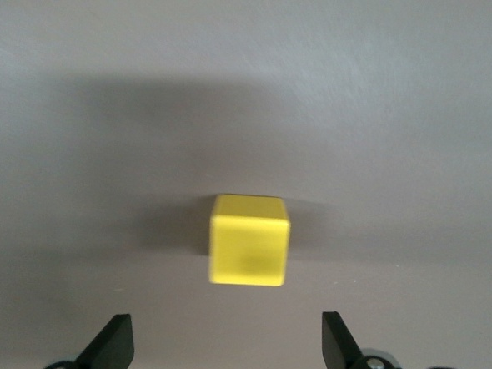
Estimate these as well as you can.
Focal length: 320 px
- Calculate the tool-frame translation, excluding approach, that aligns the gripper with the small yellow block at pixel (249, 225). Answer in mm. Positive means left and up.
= -12, 39
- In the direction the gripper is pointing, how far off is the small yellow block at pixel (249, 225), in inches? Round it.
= 2
